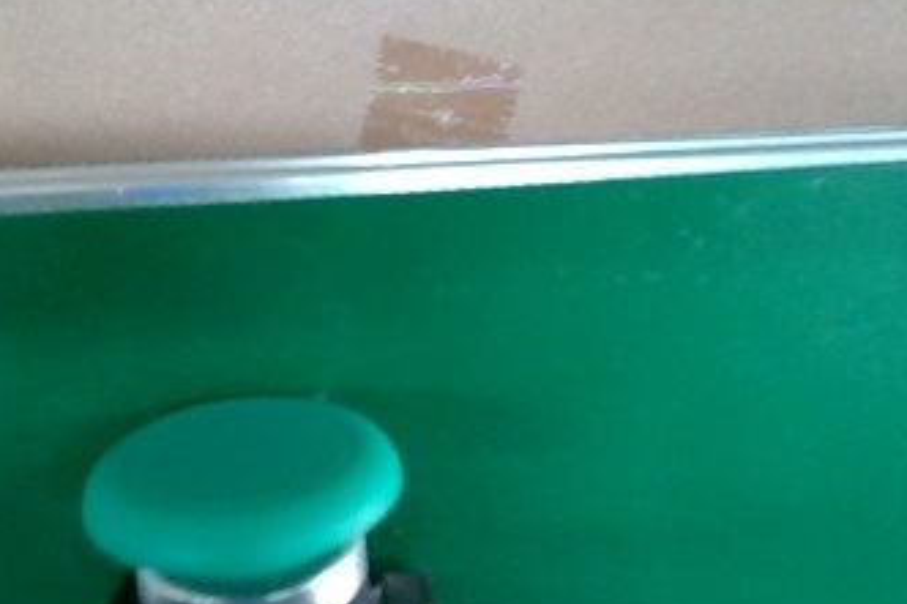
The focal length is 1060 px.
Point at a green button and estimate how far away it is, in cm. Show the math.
Pixel: (239, 493)
Edges: (86, 493), (397, 493)
Apparent span = 397 − 86 = 311 px
True span ≈ 3.9 cm
Depth = focal length × true span / apparent span = 1060 × 3.9 / 311 = 13.3 cm
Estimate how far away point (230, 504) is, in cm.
12.8
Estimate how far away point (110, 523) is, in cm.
12.8
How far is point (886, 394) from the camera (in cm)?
15.9
